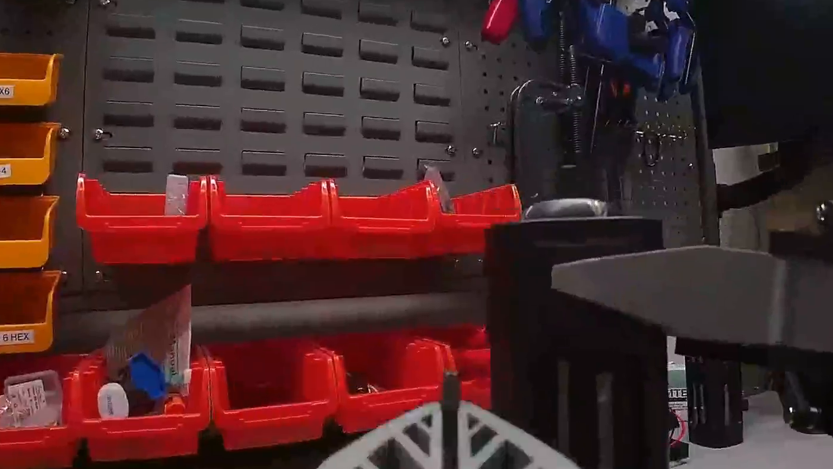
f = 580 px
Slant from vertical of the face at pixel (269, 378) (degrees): 1
